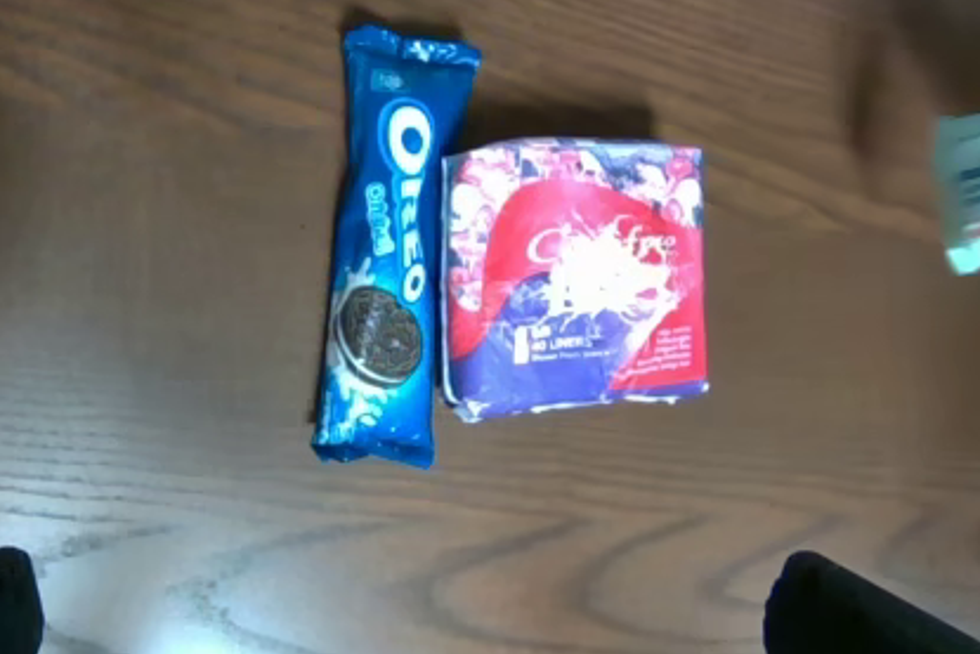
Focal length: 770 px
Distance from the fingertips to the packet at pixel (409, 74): 284 mm.
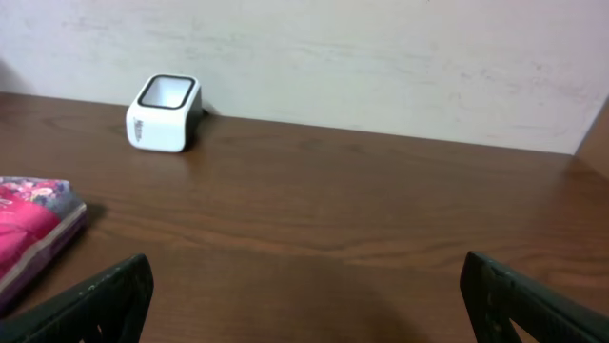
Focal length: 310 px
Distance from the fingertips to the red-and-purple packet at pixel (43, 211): 282 mm.
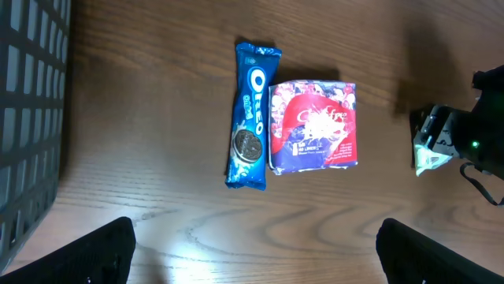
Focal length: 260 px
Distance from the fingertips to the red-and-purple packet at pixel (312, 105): 267 mm.
